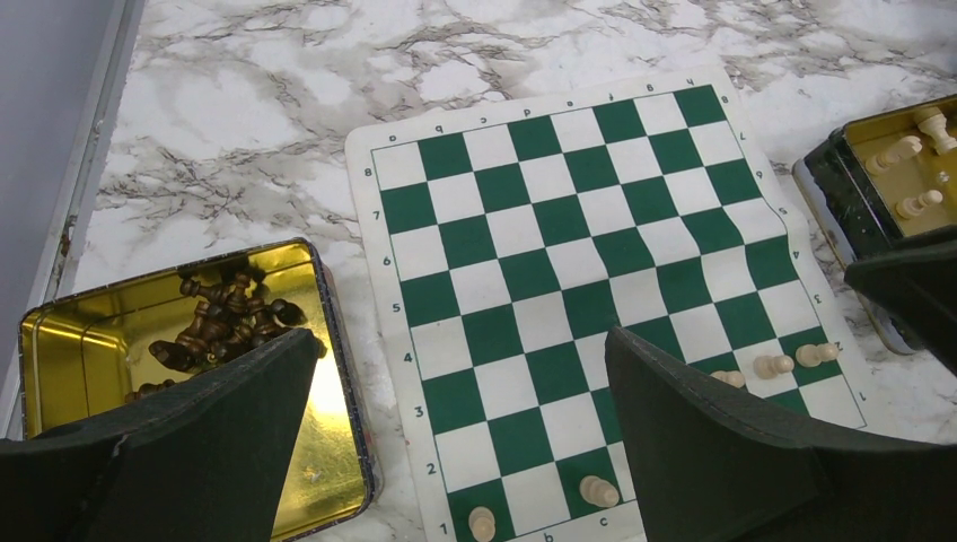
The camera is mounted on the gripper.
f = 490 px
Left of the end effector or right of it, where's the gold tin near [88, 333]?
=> left
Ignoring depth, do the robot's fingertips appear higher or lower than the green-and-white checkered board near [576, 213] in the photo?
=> lower
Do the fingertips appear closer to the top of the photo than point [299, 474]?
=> yes
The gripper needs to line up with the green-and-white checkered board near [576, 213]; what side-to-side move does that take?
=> right by 8.1 centimetres
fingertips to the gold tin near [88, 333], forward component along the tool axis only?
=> approx. 9.5 centimetres
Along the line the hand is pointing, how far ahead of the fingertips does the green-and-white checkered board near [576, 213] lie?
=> approx. 19.8 centimetres
